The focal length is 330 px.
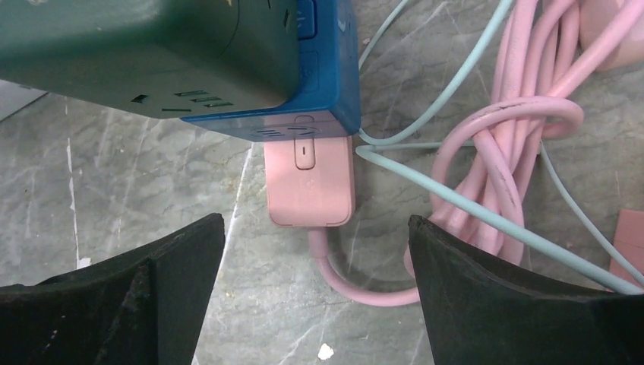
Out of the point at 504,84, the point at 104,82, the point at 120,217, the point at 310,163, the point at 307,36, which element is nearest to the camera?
the point at 104,82

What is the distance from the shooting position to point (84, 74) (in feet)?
0.225

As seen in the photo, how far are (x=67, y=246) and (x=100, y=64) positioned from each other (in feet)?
0.742

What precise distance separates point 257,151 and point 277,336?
11.3 cm

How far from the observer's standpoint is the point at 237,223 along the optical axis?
203mm

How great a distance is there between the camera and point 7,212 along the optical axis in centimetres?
23.9

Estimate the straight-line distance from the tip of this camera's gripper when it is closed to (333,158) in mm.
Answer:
33

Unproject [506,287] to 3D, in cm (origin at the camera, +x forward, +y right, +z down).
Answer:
(7.0, 3.8, 2.3)

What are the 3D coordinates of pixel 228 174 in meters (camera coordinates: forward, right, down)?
(0.205, -0.062, -0.004)

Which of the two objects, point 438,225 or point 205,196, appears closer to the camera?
point 438,225

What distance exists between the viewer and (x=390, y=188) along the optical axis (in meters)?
0.185

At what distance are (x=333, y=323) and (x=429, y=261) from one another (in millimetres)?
96

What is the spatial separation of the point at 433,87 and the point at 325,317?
14.4 centimetres

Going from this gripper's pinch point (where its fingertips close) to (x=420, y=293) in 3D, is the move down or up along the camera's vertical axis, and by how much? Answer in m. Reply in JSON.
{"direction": "down", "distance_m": 0.026}

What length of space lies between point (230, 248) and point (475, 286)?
15.7cm

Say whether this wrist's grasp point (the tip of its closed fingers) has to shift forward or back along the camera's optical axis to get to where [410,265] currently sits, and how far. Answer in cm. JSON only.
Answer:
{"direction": "forward", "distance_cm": 2.2}

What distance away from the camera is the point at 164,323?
0.313ft

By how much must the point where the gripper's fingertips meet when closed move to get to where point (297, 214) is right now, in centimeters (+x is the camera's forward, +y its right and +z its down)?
(1.8, -1.0, -0.2)

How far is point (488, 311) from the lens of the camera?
0.249ft

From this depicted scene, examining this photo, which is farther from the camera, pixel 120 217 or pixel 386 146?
pixel 120 217

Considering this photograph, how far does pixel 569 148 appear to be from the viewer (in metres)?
0.167

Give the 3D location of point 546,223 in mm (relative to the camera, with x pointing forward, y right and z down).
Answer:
(170, 113, 22)

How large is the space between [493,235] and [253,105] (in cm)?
10.7

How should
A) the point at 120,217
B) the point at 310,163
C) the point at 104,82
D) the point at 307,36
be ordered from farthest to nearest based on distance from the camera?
the point at 120,217 → the point at 310,163 → the point at 307,36 → the point at 104,82

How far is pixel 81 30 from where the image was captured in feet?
0.181

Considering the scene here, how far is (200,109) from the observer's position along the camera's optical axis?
3.88 inches

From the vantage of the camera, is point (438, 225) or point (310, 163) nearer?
point (438, 225)
